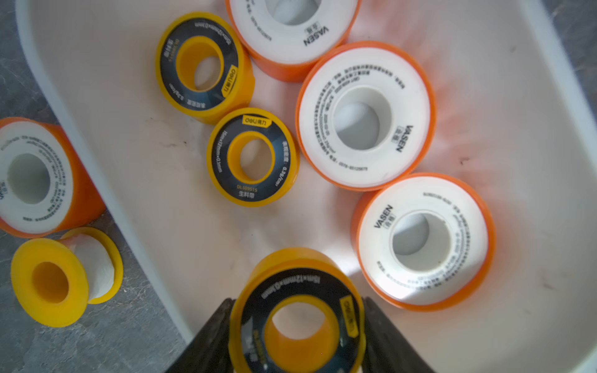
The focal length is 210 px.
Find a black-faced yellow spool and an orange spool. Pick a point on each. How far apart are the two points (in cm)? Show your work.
Black-faced yellow spool: pixel (297, 275), depth ≈ 7.9 cm
Orange spool: pixel (446, 193), depth ≈ 11.0 cm
Offset across the image ≈ 8.4 cm
Depth offset = 11.0 − 7.9 = 3.1 cm
Straight-line distance = √(offset across the image² + depth offset²) = √(8.4² + 3.1²) = 9.0 cm
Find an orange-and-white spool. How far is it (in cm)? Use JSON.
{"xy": [50, 200], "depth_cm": 13.2}
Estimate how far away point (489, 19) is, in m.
0.077
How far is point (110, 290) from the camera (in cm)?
15.6
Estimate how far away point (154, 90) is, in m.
0.126
